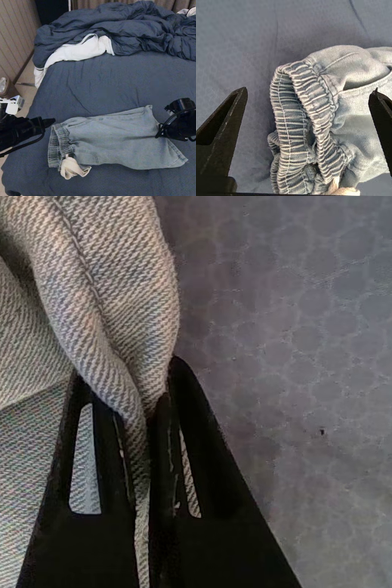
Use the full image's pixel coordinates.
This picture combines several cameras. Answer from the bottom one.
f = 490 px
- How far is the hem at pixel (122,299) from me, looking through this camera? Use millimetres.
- 100mm
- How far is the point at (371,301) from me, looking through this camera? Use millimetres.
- 132mm
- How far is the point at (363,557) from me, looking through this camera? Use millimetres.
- 166mm
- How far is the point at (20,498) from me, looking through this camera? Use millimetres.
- 125mm
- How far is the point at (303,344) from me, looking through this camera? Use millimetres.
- 135mm
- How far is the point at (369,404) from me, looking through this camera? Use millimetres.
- 145mm
